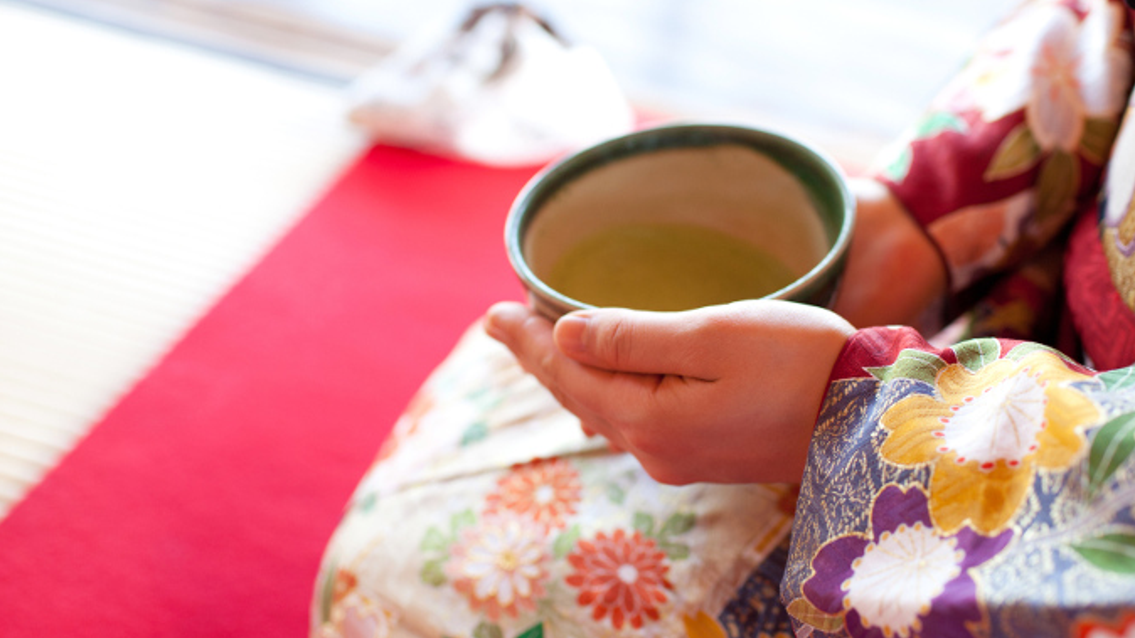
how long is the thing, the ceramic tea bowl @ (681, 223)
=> 12.3 cm
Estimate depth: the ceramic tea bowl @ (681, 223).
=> 54.4 cm
